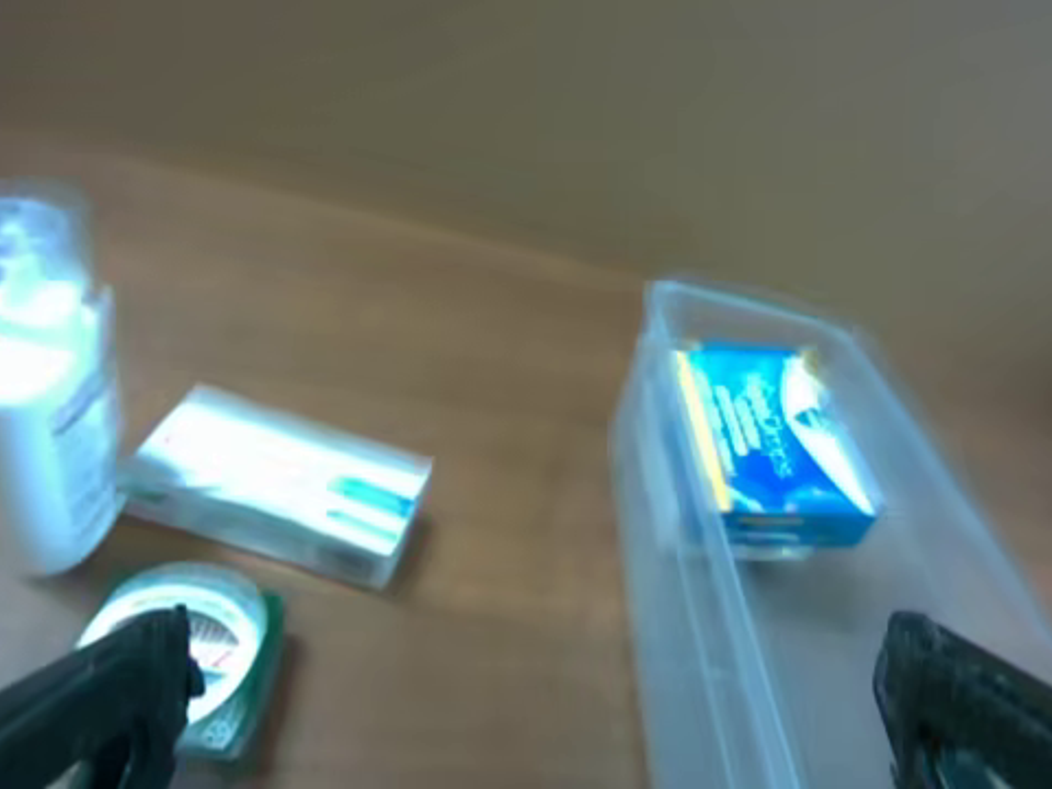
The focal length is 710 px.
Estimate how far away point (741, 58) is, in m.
0.536
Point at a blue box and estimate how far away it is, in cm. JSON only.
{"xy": [779, 463], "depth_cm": 33.2}
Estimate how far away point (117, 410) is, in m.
0.350
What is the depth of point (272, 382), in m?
0.397
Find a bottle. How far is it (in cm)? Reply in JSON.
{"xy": [38, 382], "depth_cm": 22.6}
